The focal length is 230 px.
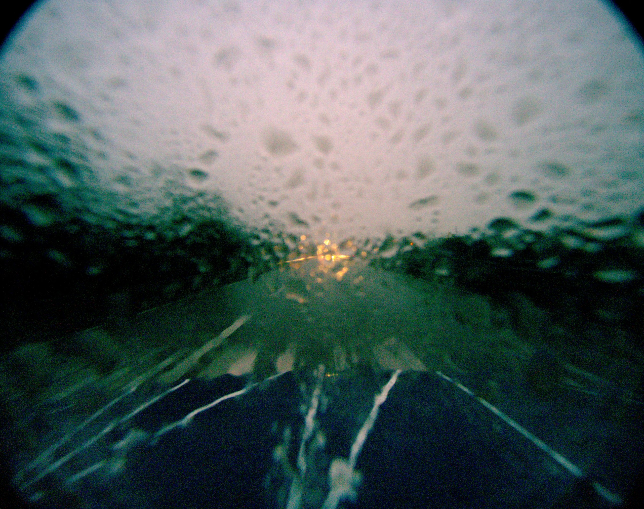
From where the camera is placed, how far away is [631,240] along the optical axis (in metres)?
18.7

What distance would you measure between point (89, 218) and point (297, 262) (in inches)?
1350

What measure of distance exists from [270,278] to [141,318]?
1084 cm

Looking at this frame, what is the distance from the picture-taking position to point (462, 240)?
38.3 m

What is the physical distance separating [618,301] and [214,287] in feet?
50.6

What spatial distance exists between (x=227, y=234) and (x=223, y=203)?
2981 mm

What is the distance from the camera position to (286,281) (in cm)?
1494

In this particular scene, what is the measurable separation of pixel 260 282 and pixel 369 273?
9.01m

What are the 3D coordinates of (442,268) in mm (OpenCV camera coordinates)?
(6334, 623, 12023)

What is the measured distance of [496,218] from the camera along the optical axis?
2765mm

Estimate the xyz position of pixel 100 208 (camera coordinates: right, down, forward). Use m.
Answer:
(-25.02, -5.40, 25.34)

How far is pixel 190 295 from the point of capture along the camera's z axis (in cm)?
1088

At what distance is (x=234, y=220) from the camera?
23016 mm

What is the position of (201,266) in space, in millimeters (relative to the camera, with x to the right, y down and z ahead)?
(-9686, 753, 17984)

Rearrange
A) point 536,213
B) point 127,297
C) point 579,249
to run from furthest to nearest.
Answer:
point 579,249
point 127,297
point 536,213

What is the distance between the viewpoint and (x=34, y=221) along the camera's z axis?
12.9 meters

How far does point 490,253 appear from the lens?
28.1 metres

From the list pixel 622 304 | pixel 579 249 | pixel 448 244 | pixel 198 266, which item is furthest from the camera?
pixel 448 244

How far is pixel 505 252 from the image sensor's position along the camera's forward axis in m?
27.6

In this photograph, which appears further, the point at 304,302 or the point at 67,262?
the point at 67,262

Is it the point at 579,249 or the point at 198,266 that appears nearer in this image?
the point at 198,266

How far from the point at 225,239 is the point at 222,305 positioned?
18452mm

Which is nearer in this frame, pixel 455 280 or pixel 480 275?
pixel 480 275
